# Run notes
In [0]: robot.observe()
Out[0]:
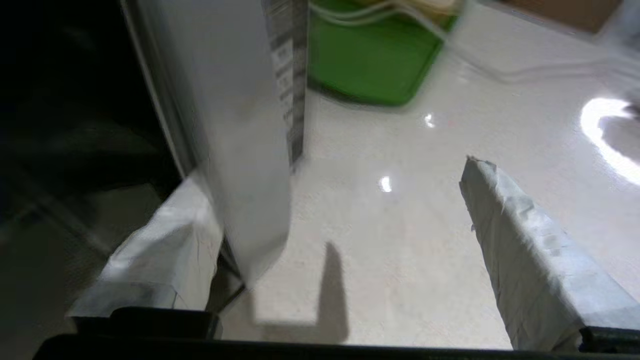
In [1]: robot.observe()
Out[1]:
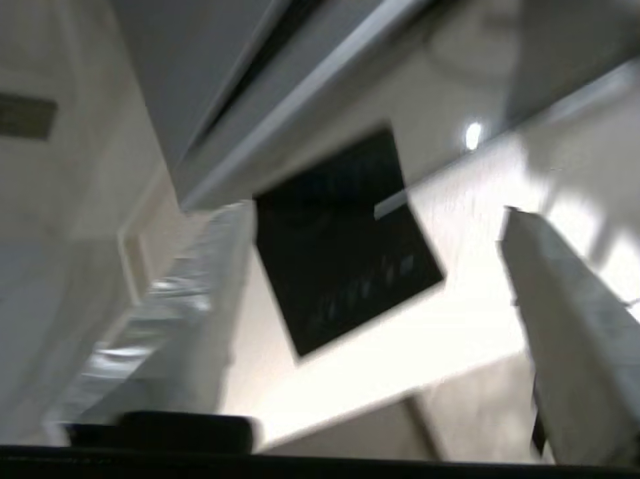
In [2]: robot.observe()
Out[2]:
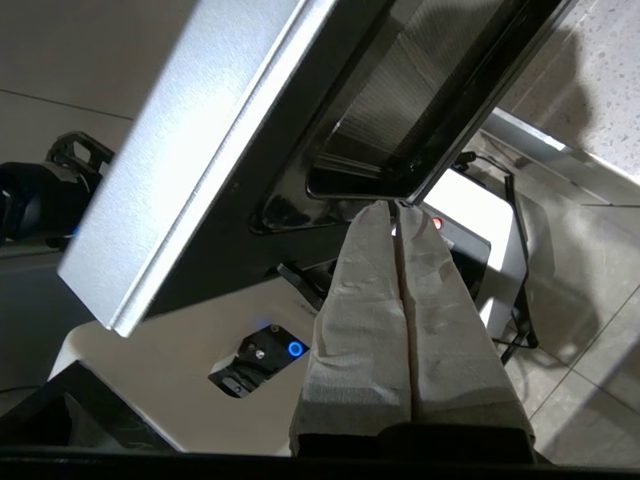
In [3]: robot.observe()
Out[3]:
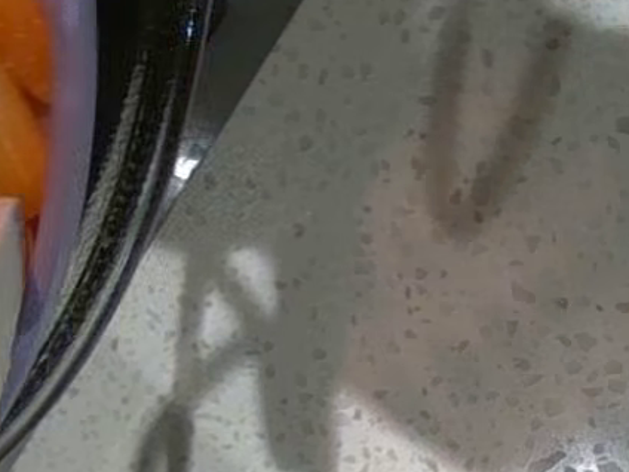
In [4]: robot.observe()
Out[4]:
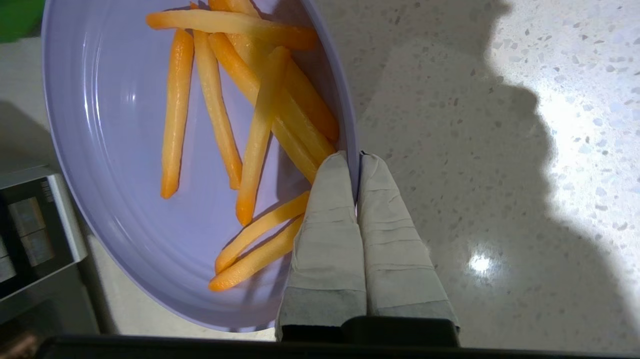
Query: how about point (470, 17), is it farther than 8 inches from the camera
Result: no
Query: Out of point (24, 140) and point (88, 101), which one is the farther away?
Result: point (24, 140)
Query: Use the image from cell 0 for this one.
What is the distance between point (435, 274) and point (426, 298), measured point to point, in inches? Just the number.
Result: 1.0
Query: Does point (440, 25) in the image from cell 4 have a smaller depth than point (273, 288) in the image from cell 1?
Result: yes
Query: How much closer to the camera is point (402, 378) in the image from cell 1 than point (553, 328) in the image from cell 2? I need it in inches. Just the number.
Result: 20.5
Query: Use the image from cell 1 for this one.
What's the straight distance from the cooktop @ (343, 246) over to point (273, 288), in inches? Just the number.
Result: 7.2
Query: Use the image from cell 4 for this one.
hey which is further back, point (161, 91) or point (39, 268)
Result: point (39, 268)
